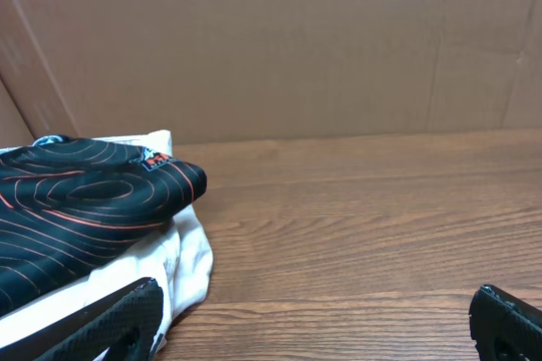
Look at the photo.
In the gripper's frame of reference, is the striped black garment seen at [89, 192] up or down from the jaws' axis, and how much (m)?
0.052 metres down
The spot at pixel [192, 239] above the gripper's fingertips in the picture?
yes
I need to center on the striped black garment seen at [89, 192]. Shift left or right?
left
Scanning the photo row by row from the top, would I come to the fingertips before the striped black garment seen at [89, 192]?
no
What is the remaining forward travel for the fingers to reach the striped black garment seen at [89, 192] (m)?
0.162 metres
